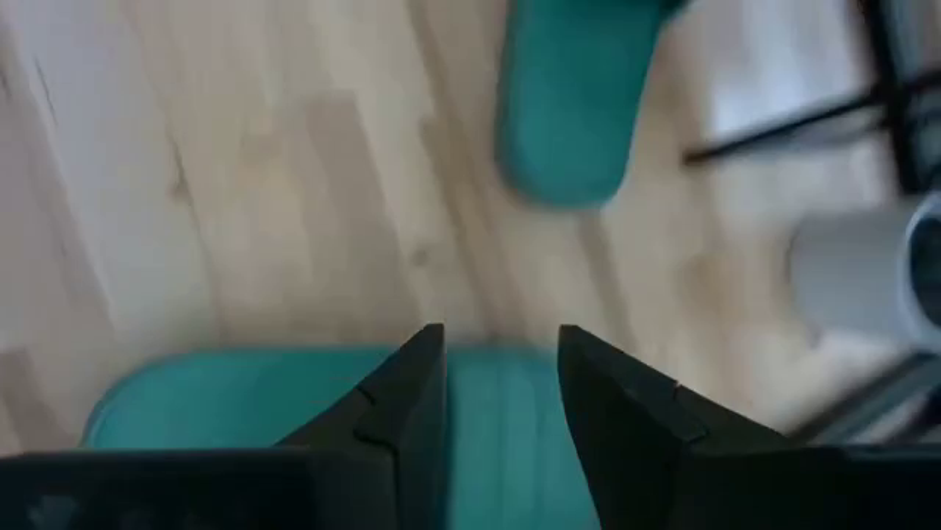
The in-plane displacement between the gripper axis and the inner teal slide near (x=580, y=44) amounts to 5.6 centimeters to the right and 7.7 centimeters up.
The gripper's remaining advance to be level with the inner teal slide near (x=580, y=44) is 21.9 centimeters.
